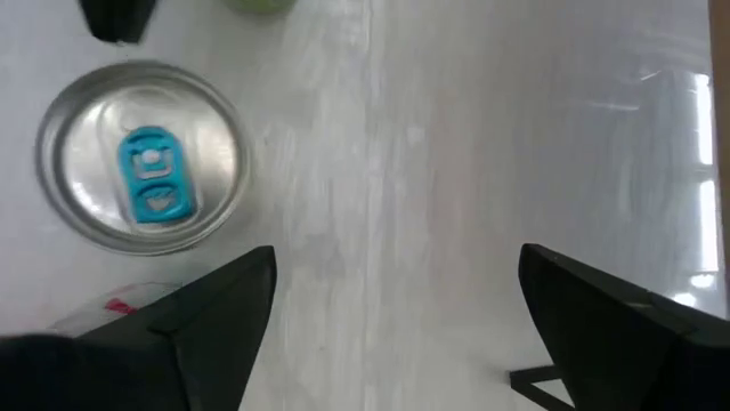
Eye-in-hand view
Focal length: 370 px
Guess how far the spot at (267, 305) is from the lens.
3.9 inches
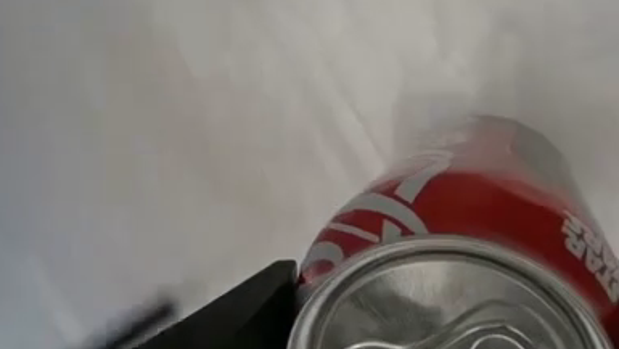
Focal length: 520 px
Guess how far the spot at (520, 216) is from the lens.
2.8 inches
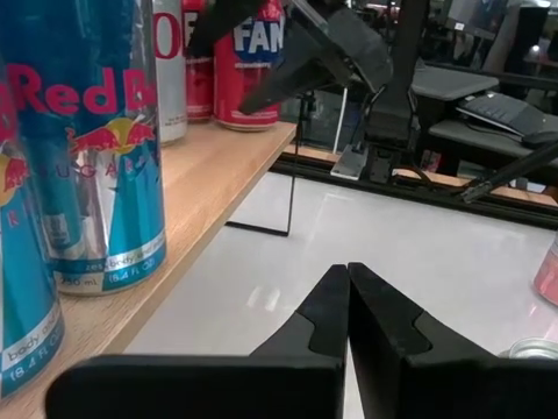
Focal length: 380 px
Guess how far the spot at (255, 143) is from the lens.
13.5 inches
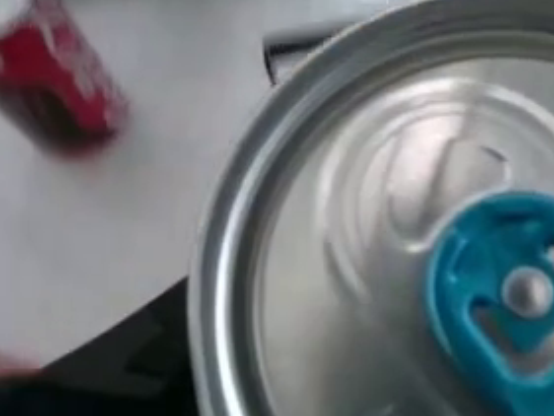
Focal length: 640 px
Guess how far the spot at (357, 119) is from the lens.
2.9 inches
